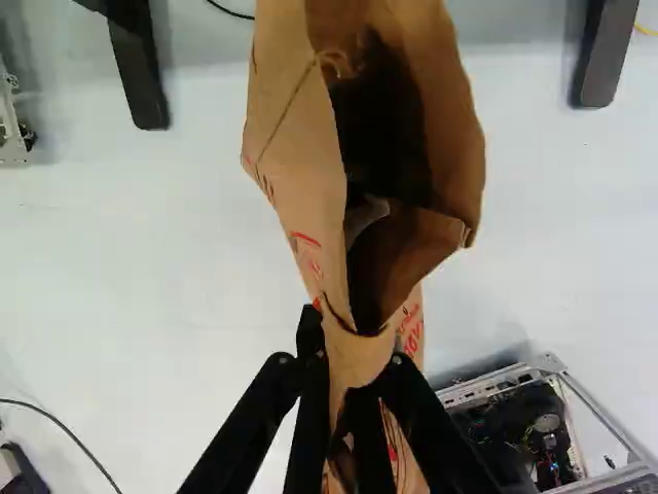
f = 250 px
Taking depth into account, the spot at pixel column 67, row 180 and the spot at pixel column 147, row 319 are 40.1 cm apart.
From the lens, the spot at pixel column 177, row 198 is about 57.4 cm away.
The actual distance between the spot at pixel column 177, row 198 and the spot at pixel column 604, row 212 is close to 96.2 cm.
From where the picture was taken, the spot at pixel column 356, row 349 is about 7.4 cm away.
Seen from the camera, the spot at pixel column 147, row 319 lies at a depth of 69.0 cm.
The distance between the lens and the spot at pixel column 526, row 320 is 60.8 cm.
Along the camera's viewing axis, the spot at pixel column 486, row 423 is 57.9 cm out.
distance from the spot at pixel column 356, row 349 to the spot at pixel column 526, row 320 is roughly 72.2 cm
